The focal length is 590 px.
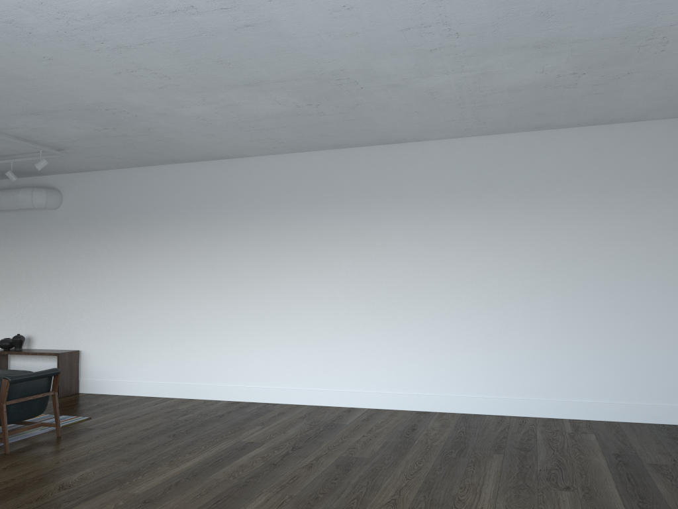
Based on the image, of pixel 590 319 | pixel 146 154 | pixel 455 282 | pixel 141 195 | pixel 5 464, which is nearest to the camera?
pixel 5 464

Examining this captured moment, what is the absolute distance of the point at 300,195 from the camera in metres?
7.57

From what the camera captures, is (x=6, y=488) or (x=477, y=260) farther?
(x=477, y=260)

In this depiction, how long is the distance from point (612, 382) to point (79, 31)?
6001 millimetres

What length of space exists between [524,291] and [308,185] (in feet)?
9.69

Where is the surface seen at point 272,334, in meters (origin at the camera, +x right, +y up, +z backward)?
(-0.86, -1.03, -7.60)

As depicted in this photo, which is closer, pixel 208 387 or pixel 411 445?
pixel 411 445

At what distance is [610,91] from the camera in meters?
5.35

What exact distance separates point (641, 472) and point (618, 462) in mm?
255

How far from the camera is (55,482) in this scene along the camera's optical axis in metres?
4.55

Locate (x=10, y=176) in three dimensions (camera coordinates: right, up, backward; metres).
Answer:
(-4.21, 1.00, -7.53)

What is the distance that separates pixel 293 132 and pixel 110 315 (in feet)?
13.1

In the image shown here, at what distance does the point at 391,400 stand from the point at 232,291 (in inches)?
99.3

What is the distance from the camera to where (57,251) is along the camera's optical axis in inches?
345

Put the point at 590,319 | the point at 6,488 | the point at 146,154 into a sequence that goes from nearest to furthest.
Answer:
1. the point at 6,488
2. the point at 590,319
3. the point at 146,154

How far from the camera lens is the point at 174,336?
8060mm

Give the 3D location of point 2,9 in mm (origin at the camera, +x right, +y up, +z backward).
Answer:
(-2084, 1517, -3641)

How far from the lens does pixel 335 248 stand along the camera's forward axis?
24.2 feet

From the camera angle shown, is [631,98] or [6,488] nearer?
[6,488]

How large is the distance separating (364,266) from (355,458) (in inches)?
107

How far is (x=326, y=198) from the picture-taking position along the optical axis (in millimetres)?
7460

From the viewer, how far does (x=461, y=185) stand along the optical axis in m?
6.93

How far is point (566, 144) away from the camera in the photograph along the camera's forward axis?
6588 mm
